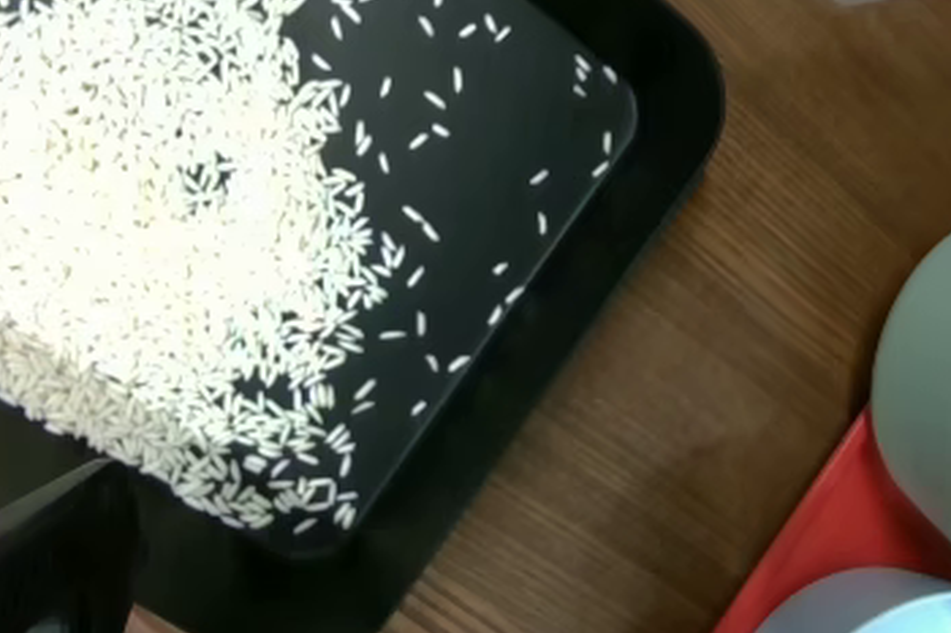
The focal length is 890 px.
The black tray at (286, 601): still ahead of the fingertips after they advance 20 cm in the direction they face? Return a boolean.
false
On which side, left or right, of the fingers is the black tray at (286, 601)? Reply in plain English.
Measured against the claw, the black tray at (286, 601) lies left.
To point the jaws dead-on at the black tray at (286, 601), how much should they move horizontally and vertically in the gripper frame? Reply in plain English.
The sideways and vertical offset from the gripper's axis to the black tray at (286, 601) is 7.3 cm left and 12.0 cm down.
